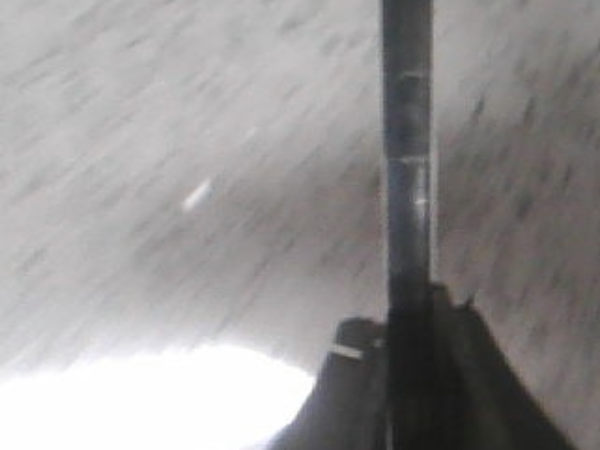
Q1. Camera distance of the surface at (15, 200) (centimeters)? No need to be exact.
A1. 18

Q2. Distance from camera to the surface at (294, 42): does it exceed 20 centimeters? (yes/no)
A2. no

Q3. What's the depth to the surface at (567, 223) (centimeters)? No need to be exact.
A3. 17

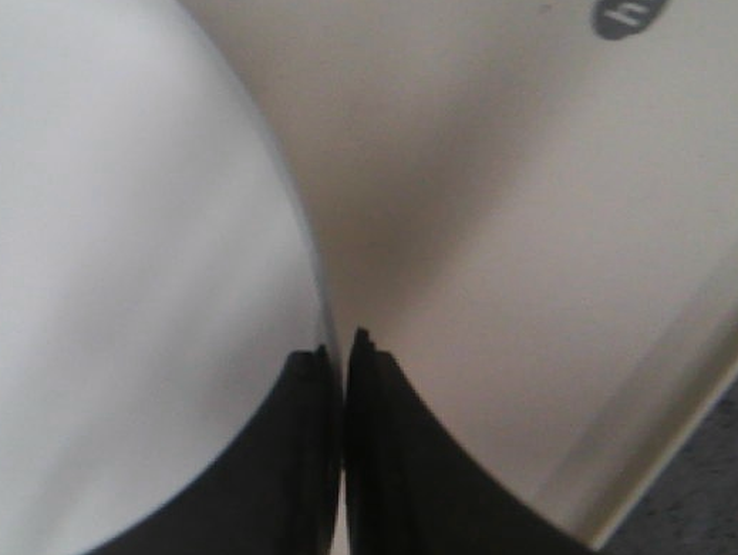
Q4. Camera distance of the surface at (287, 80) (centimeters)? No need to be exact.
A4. 22

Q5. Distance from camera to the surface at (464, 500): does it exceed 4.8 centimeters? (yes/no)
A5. yes

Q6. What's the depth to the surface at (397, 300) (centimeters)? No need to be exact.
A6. 21

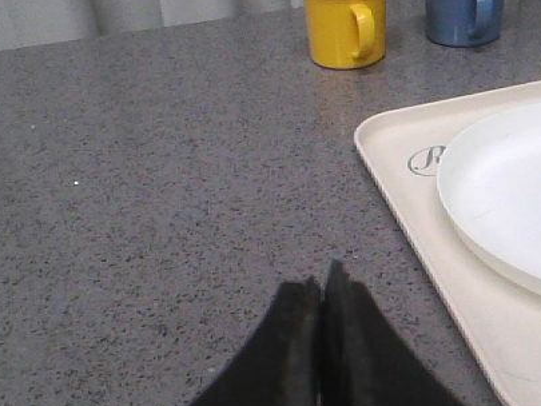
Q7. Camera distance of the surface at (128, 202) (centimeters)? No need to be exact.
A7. 43

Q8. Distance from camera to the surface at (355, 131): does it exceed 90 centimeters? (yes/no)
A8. no

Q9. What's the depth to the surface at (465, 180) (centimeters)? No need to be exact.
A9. 39

